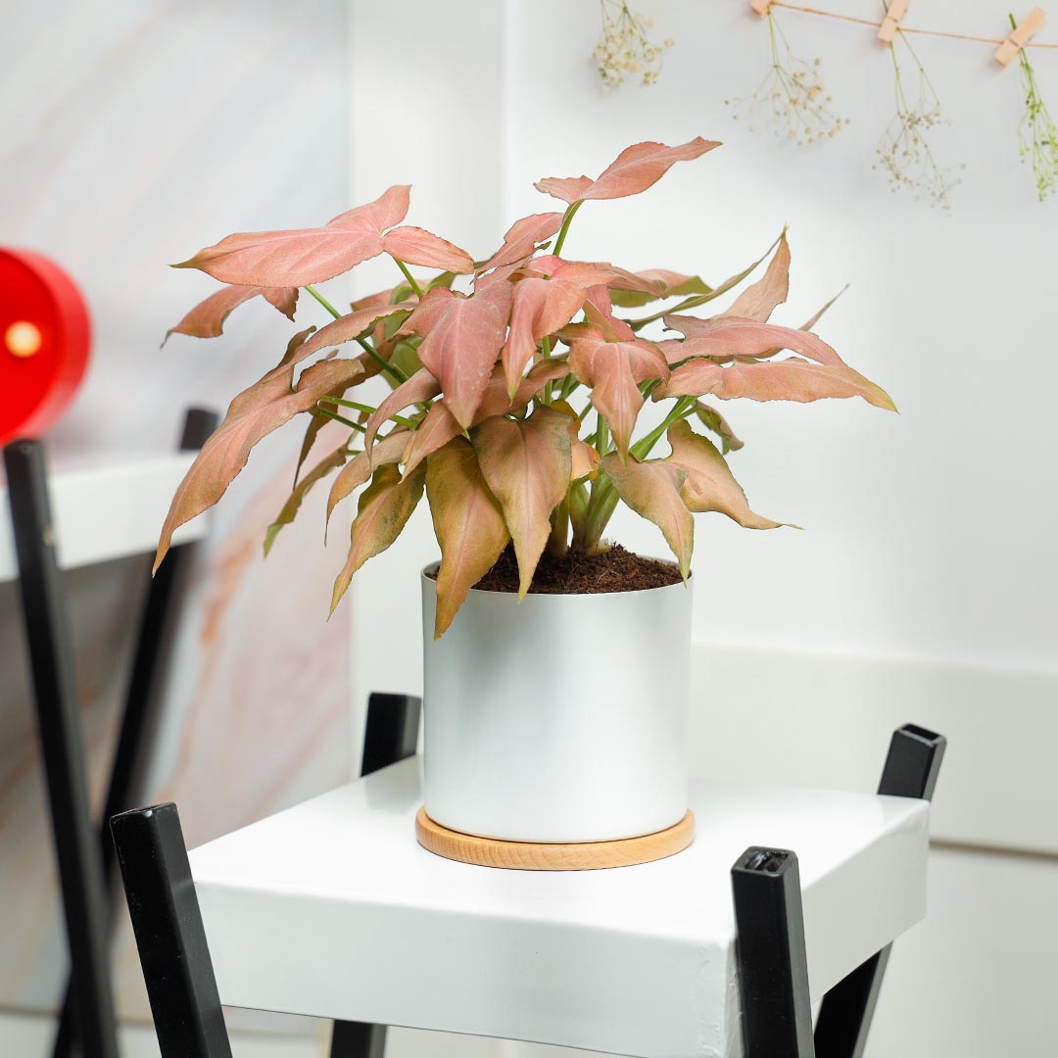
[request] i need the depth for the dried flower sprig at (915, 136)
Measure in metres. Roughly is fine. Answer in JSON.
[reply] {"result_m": 1.20}
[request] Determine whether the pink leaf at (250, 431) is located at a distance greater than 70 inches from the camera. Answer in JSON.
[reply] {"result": false}
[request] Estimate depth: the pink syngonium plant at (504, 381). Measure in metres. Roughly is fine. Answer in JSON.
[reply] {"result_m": 0.89}
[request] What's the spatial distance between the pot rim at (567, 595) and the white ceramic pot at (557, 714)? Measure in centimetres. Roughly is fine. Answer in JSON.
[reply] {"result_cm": 6}
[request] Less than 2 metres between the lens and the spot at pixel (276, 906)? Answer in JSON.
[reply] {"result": true}
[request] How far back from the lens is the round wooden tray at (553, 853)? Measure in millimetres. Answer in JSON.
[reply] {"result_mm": 913}
